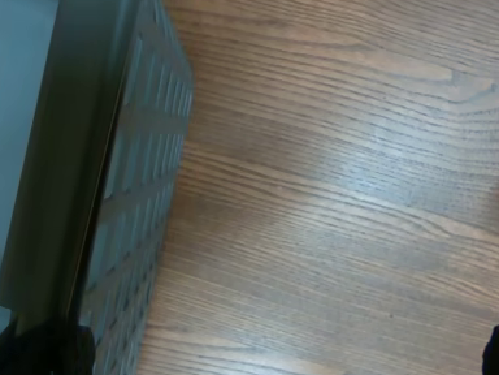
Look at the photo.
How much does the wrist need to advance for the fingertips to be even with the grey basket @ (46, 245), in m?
0.013 meters
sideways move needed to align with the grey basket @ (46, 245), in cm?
left: 5.6 centimeters
